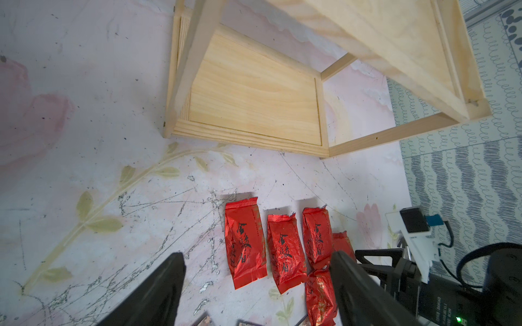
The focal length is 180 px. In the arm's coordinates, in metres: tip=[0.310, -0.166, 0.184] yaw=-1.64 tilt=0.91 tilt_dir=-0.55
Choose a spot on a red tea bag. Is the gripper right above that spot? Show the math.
Red tea bag: at (243, 229)
Going straight down, the gripper lands at: (190, 237)
Error right in the picture ≈ 0.065 m
Error up in the picture ≈ 0.008 m
Picture right, in the arm's axes = (cos(yaw), sin(yaw)) = (cos(-1.64), sin(-1.64)) = (-0.069, -0.998)
Picture up, in the arm's axes = (-sin(yaw), cos(yaw)) = (0.998, -0.069)
Move = error right × picture right + error up × picture up = 0.065 × (-0.069, -0.998) + 0.008 × (0.998, -0.069) = (0.003, -0.065) m
Goal = tip + move = (0.310, -0.166) + (0.003, -0.065) = (0.313, -0.231) m
Length of the move = √(0.003² + (-0.065)²) = 0.065 m
Lined up (within 0.02 m)? 0.065 ≥ 0.02, so no
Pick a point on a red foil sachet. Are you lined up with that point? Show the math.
Red foil sachet: at (318, 239)
Going straight down, the gripper lands at: (190, 237)
Error right in the picture ≈ 0.206 m
Error up in the picture ≈ -0.011 m
Picture right, in the arm's axes = (cos(yaw), sin(yaw)) = (cos(-1.64), sin(-1.64)) = (-0.069, -0.998)
Picture up, in the arm's axes = (-sin(yaw), cos(yaw)) = (0.998, -0.069)
Move = error right × picture right + error up × picture up = 0.206 × (-0.069, -0.998) + (-0.011) × (0.998, -0.069) = (-0.025, -0.205) m
Goal = tip + move = (0.310, -0.166) + (-0.025, -0.205) = (0.285, -0.371) m
Length of the move = √((-0.025)² + (-0.205)²) = 0.207 m
Lined up (within 0.02 m)? 0.207 ≥ 0.02, so no
